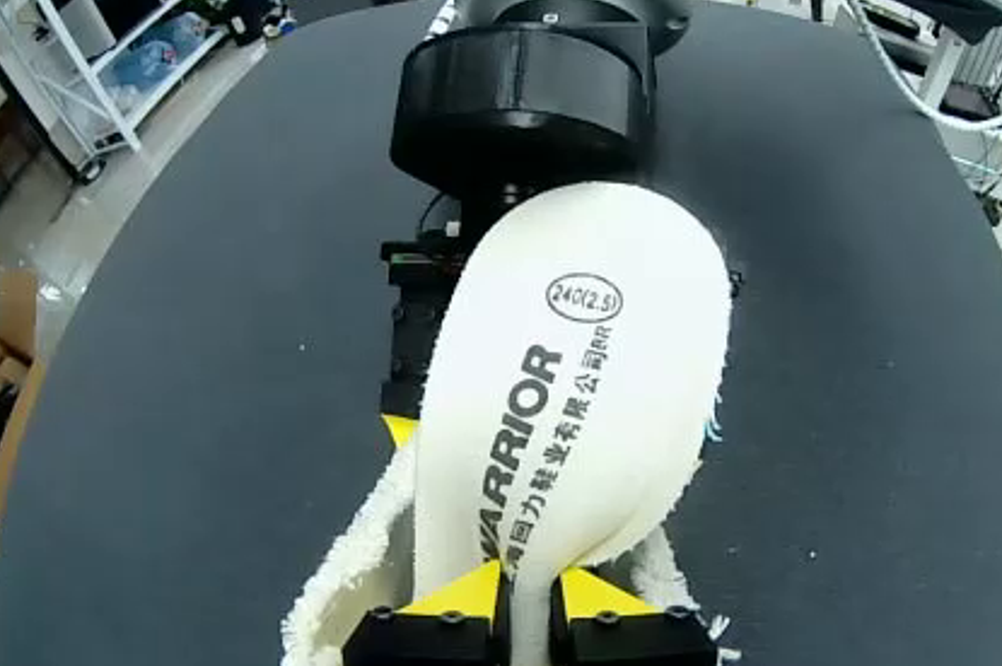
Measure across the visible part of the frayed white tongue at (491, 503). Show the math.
True size ≈ 4.5 cm
Edges: (416, 481), (631, 545)
Apparent size = √((631 − 416)² + (545 − 481)²) = 224 px
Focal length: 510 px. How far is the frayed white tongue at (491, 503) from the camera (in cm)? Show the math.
Depth = focal length × true size ÷ apparent size = 510 × 4.5 ÷ 224 = 10.2 cm
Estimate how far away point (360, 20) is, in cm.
44.3
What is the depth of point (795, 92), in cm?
30.4
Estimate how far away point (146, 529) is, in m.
0.205
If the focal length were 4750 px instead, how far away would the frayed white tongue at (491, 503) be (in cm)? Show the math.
Depth = focal length × true size ÷ apparent size = 4750 × 4.5 ÷ 224 = 95.4 cm
